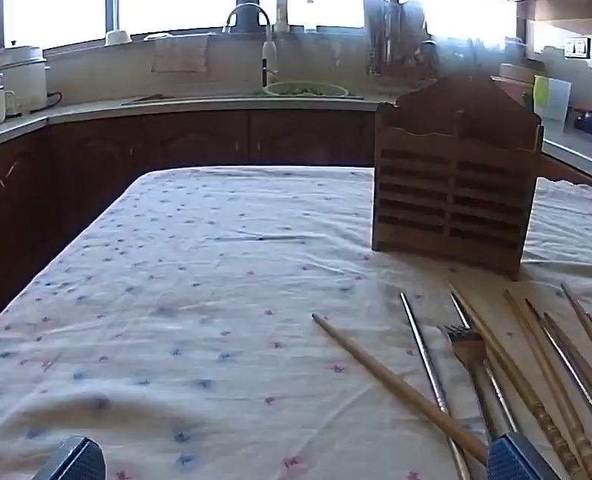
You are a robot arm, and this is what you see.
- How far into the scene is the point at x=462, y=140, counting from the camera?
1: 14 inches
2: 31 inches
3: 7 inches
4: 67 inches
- 1
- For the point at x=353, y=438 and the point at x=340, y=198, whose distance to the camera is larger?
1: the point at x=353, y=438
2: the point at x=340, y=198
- 2
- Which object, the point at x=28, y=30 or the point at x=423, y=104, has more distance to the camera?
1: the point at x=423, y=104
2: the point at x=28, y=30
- 2
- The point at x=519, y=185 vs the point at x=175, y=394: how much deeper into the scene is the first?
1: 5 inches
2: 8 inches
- 1
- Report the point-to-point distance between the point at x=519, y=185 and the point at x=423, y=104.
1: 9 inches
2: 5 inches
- 2
